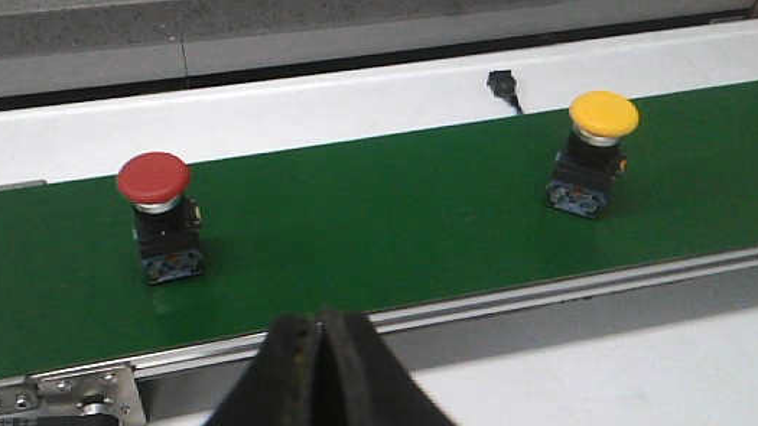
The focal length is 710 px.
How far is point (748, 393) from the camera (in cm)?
44.1
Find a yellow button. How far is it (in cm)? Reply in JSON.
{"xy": [601, 113], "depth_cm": 40.8}
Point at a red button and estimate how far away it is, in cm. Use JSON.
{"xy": [152, 178], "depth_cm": 37.6}
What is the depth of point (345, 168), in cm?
48.8
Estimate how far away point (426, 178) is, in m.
0.480
